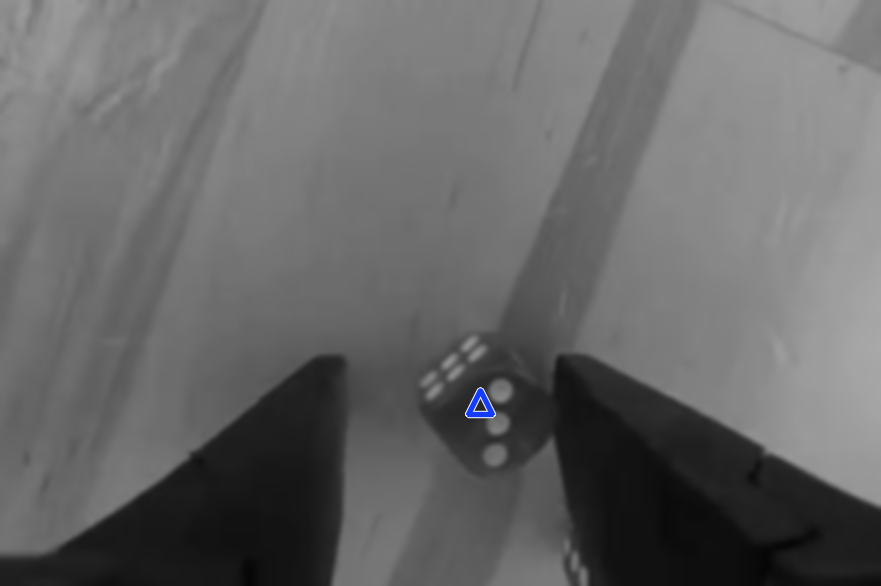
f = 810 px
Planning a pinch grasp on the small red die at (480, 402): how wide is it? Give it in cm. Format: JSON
{"estimate_cm": 1.8}
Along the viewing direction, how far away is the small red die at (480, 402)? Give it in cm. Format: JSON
{"estimate_cm": 10.5}
